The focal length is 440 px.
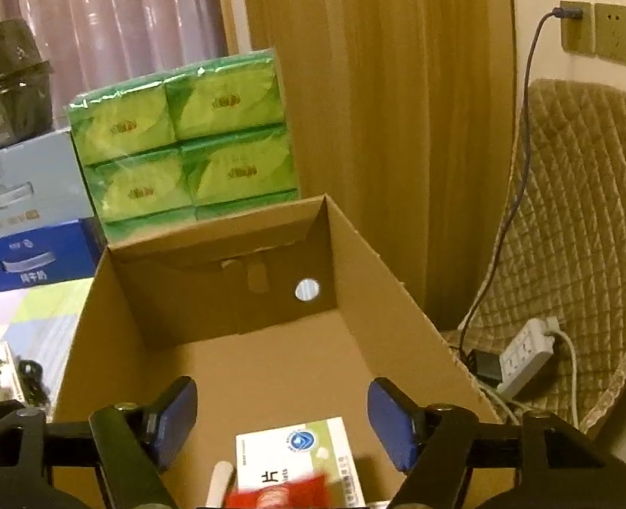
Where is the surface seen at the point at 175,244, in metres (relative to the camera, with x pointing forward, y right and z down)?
(0.389, -0.123, -0.009)

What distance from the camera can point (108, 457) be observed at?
2.71 inches

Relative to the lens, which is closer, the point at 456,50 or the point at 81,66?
the point at 456,50

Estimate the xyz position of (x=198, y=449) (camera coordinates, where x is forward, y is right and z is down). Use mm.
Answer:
(331, -92, 159)

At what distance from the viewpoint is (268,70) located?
477 mm

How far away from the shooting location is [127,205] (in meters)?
0.532

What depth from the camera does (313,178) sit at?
2.613 ft

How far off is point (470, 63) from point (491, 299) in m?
0.464

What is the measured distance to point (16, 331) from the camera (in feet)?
1.600

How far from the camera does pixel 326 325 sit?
0.450 metres

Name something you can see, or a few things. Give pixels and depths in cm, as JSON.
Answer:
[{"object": "white-and-green medicine carton", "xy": [301, 455], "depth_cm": 25.8}, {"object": "pale stick", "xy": [219, 481], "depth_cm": 29.3}, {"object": "red packet", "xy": [281, 496], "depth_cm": 20.6}, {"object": "power strip", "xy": [528, 353], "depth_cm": 64.9}, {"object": "open cardboard box", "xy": [218, 237], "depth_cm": 39.6}]

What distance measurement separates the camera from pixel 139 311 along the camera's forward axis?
411 millimetres

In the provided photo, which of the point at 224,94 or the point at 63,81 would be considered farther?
the point at 63,81

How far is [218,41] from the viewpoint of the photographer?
1.348 meters

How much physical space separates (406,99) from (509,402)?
56.5 centimetres

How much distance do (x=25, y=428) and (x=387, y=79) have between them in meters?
0.770

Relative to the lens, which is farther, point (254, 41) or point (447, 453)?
point (254, 41)

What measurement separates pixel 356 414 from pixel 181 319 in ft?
0.644
